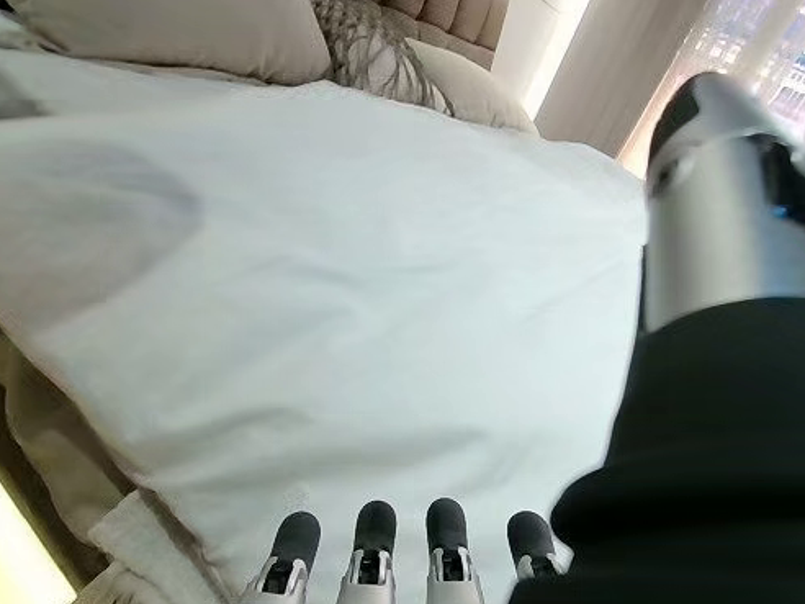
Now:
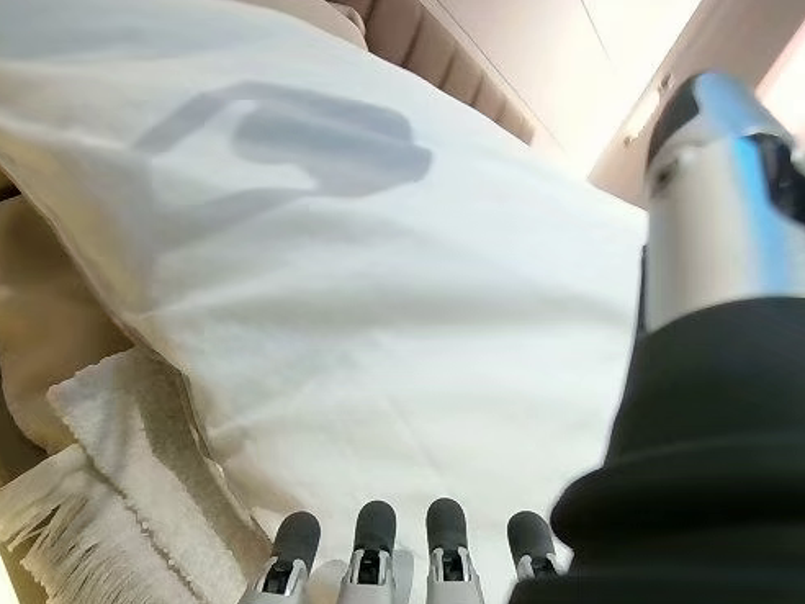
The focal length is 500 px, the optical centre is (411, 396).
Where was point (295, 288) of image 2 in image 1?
[239, 460]
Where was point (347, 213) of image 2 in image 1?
[268, 383]
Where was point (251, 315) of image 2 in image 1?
[212, 483]
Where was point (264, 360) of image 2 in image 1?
[228, 516]
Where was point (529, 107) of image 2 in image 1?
out of view
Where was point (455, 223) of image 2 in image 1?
[352, 375]
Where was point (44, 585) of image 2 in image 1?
out of view
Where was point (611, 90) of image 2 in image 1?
out of view
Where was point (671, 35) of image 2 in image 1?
out of view
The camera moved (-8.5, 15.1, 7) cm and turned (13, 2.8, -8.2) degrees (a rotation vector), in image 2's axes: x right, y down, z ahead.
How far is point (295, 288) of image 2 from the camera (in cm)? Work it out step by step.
Same point in image 1: (239, 460)
Lens distortion: small
Without the rotation = (239, 460) rotated by (-13, -2.8, 8.2) degrees = (185, 553)
Parallax in y = 553 - 288 = 265 px
Pixels from centre = 553 - 396 = 157 px
Depth = (focal length * move down - pixels from centre * move ahead) / parallax = (500 * 15.1 - 157 * 7) / 265 = (7550 - 1099) / 265 = 6451 / 265 = 24.3 cm
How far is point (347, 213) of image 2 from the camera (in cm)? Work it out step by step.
Same point in image 1: (268, 383)
Lens distortion: small
Without the rotation = (268, 383) rotated by (-13, -2.8, 8.2) degrees = (234, 475)
Parallax in y = 475 - 213 = 262 px
Pixels from centre = 475 - 396 = 79 px
Depth = (focal length * move down - pixels from centre * move ahead) / parallax = (500 * 15.1 - 79 * 7) / 262 = (7550 - 553) / 262 = 6997 / 262 = 26.7 cm
